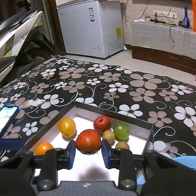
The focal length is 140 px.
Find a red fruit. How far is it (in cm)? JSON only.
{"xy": [88, 141], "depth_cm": 13.5}
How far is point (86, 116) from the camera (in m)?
0.304
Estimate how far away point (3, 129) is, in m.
0.316
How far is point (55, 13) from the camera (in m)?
1.792
